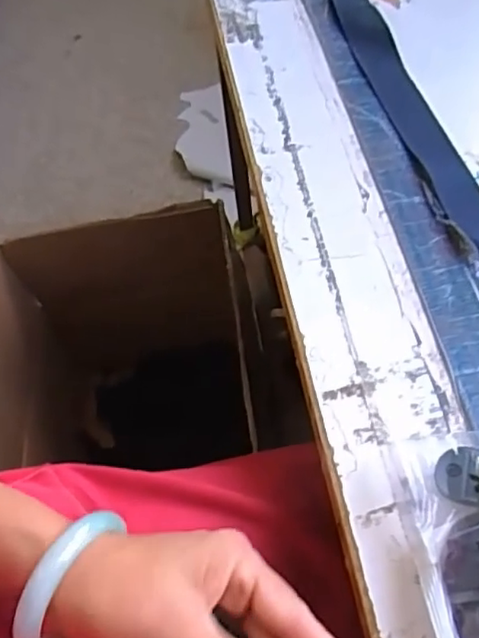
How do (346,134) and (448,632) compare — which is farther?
(346,134)

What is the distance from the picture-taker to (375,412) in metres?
0.369

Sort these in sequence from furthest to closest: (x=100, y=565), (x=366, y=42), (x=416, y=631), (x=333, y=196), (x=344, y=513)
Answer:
1. (x=366, y=42)
2. (x=333, y=196)
3. (x=344, y=513)
4. (x=416, y=631)
5. (x=100, y=565)

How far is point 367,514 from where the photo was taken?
1.102ft

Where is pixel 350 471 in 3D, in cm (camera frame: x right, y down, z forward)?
(6.7, 9.2, 34.9)

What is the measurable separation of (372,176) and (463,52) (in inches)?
10.35

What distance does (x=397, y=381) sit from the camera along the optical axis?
1.246 ft

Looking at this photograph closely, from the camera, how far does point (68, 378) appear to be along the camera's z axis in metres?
1.214

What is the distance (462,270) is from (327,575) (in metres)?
0.227

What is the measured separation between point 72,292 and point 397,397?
789 millimetres

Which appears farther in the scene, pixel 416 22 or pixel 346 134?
pixel 416 22

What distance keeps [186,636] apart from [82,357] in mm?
980

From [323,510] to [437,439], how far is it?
8.5cm

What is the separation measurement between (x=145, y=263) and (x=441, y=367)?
2.281 feet

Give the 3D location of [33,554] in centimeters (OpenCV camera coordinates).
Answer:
(-9.2, 10.6, 27.1)

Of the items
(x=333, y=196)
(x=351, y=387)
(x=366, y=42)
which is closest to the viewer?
(x=351, y=387)

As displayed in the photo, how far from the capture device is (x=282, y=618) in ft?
0.873

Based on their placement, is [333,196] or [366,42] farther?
[366,42]

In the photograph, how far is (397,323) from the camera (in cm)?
40.4

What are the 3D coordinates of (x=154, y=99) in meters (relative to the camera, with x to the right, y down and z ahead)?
(-0.228, -0.598, 1.717)

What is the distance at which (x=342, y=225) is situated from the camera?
45.5 centimetres

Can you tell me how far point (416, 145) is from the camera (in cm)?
49.6

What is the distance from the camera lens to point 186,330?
1.142 meters
